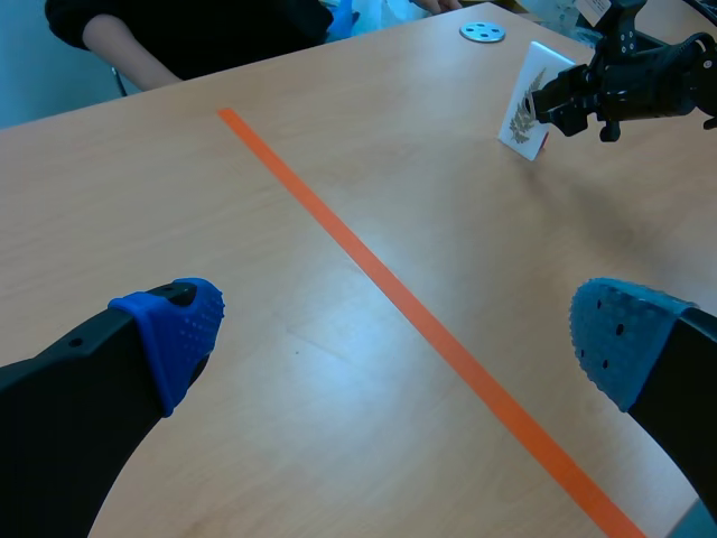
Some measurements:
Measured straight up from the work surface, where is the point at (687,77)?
approximately 0.153m
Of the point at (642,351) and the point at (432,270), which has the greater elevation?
the point at (642,351)
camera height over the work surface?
approximately 0.301m
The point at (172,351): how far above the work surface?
approximately 0.219m
